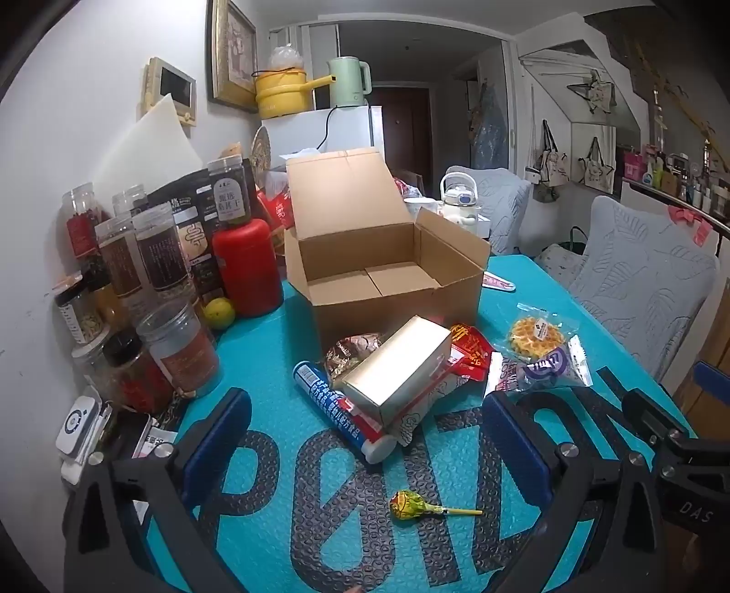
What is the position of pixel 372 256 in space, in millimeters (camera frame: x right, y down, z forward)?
(18, -104, 549)

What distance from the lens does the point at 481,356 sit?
0.318 meters

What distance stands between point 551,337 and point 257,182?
2.575 ft

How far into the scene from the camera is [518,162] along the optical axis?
1.608 metres

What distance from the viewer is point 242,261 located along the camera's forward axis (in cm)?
40.4

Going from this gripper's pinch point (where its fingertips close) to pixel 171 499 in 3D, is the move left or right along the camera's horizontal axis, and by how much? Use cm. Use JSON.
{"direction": "left", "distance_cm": 4.6}

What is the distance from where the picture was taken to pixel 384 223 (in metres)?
0.524

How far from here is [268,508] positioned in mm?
188

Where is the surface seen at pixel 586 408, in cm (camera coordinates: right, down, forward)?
(26.1, 11.6, 23.6)

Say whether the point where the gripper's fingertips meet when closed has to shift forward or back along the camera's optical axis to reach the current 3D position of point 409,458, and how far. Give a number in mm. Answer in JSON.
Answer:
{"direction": "forward", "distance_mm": 100}

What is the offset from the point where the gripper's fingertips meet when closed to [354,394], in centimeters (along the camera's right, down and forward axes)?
(-0.7, 3.5, 9.3)

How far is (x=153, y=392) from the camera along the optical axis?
0.898ft

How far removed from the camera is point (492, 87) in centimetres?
158.9

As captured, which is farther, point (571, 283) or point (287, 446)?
point (571, 283)

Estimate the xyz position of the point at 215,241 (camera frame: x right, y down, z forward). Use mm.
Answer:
(-236, -107, 393)

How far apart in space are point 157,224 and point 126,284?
0.298 feet

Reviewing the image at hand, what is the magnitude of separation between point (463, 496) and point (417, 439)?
7.5cm

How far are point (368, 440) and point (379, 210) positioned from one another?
1.445ft

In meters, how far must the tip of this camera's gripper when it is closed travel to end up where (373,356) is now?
0.111

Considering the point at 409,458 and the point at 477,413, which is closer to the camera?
the point at 409,458

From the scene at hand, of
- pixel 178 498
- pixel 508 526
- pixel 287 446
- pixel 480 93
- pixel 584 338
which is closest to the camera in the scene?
pixel 178 498

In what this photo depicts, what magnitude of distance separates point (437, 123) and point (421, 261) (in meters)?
3.627

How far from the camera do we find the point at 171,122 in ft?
1.360

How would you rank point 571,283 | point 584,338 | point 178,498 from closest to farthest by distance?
point 178,498, point 584,338, point 571,283

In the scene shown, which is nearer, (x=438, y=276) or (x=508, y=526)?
(x=508, y=526)

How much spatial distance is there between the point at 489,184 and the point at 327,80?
703mm

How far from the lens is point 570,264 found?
1409mm
